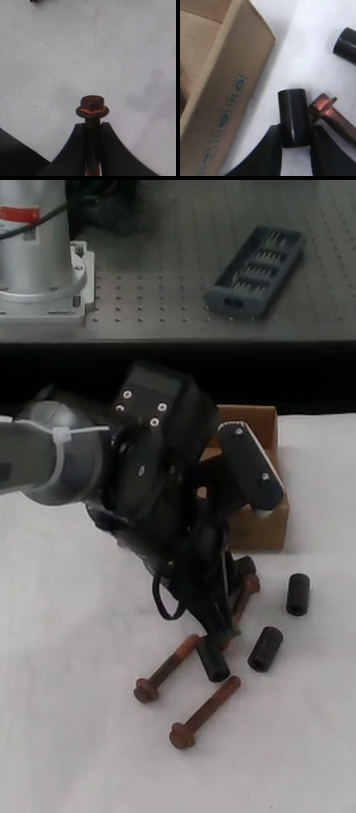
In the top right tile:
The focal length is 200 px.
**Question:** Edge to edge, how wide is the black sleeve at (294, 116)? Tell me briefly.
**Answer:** I'd say 0.016 m.

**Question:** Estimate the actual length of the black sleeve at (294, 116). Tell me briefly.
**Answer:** I'd put the black sleeve at (294, 116) at 0.031 m.

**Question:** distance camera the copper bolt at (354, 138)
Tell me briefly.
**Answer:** I'd say 0.104 m.

